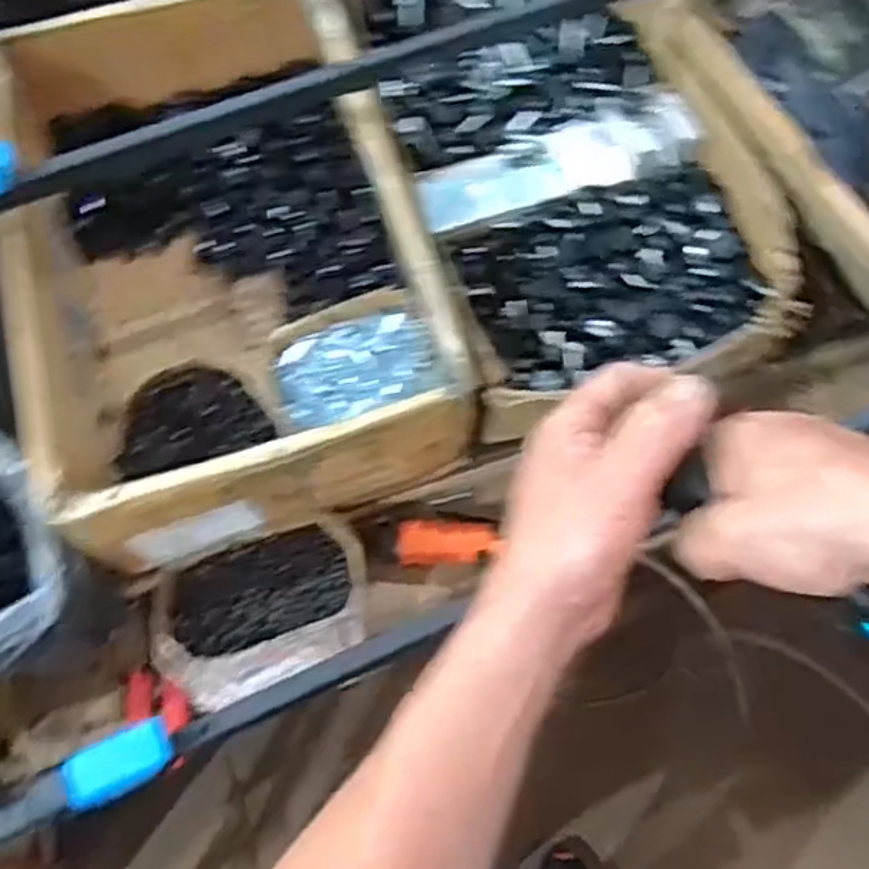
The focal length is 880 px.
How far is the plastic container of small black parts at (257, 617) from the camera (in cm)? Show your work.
Endpoints: (151, 657), (365, 571)
Physical size ≈ 20.3 cm
Apparent size = √((365 - 151)² + (657 - 571)²) = 231 px
Depth = focal length × physical size / apparent size = 880 × 20.3 / 231 = 77.3 cm
